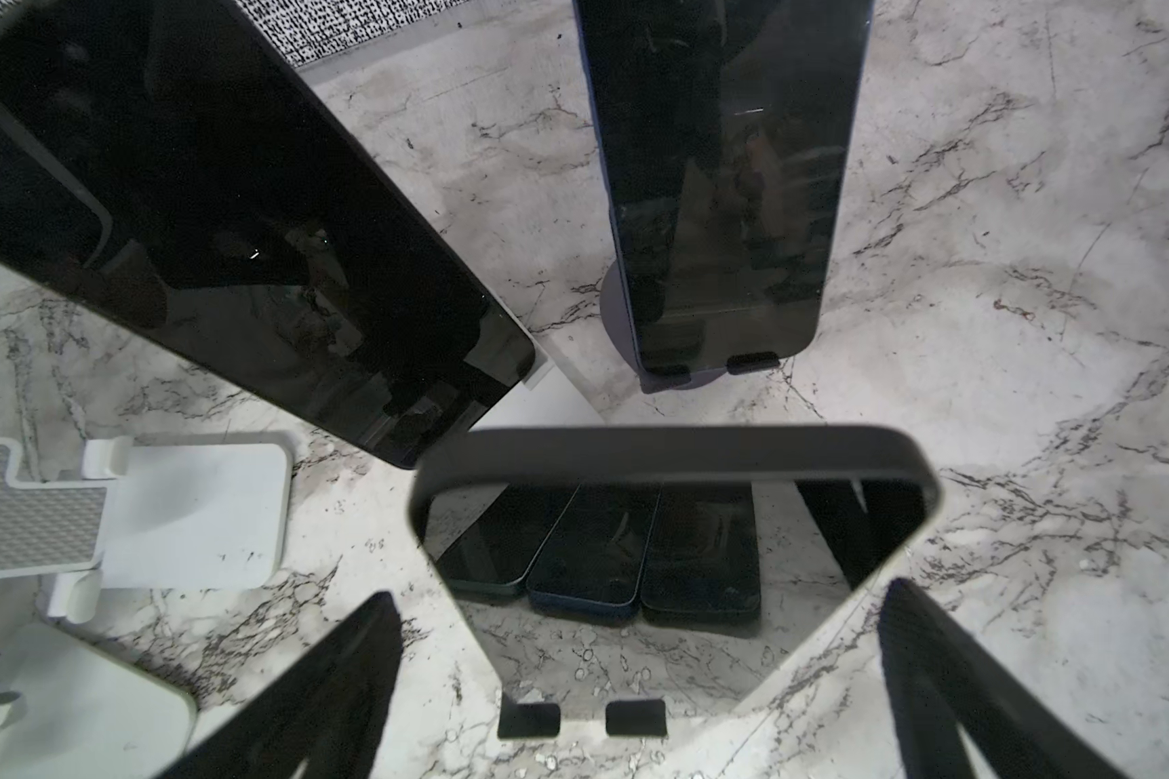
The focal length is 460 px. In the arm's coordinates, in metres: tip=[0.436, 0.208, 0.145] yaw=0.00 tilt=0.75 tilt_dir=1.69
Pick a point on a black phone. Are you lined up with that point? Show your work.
Black phone: at (723, 57)
Where the gripper would land if lowered straight down: (638, 551)
Offset right in the image: about 0.031 m
Offset up in the image: about 0.122 m
Image right, in the arm's axes = (cos(yaw), sin(yaw)) = (cos(0.00), sin(0.00)) = (1.000, 0.000)
Image up, in the arm's axes = (-sin(yaw), cos(yaw)) = (0.000, 1.000)
Move = offset right * image right + offset up * image up = 0.031 * (1.000, 0.000) + 0.122 * (0.000, 1.000) = (0.031, 0.122) m
Goal = tip + move = (0.436, 0.208) + (0.031, 0.122) = (0.467, 0.330) m
Length of the move = sqrt(0.031^2 + 0.122^2) = 0.126 m
Lined up (within 0.02 m)? 0.126 >= 0.02, so no
